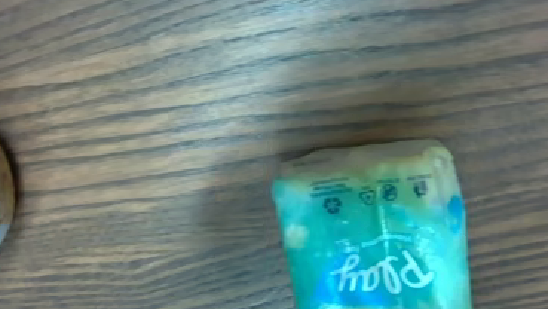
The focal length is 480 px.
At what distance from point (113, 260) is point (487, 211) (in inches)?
5.08

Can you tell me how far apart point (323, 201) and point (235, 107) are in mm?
47

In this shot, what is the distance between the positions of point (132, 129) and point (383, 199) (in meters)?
0.086

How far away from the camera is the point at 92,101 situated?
16.2 cm

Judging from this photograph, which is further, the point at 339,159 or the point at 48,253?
the point at 48,253

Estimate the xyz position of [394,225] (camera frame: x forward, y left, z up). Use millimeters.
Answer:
(131, -32, -19)

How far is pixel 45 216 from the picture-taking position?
170 mm

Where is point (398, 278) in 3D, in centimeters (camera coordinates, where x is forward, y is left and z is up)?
(13.4, -3.5, -3.5)

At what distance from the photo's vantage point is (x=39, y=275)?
0.175 meters

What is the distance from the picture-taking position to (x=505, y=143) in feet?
0.497

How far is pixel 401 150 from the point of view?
13.6cm

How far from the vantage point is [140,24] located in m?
0.156

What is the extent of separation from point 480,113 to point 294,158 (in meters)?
0.059

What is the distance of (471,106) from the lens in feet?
0.494

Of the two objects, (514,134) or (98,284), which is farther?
(98,284)

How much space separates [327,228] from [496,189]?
0.201 feet

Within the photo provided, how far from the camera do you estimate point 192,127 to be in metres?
0.160

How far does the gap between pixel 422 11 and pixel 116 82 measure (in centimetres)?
9.9

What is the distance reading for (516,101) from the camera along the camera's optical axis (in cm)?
14.9

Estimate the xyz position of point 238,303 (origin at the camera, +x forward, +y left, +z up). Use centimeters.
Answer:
(16.9, 1.3, -5.3)

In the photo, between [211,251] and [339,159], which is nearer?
[339,159]
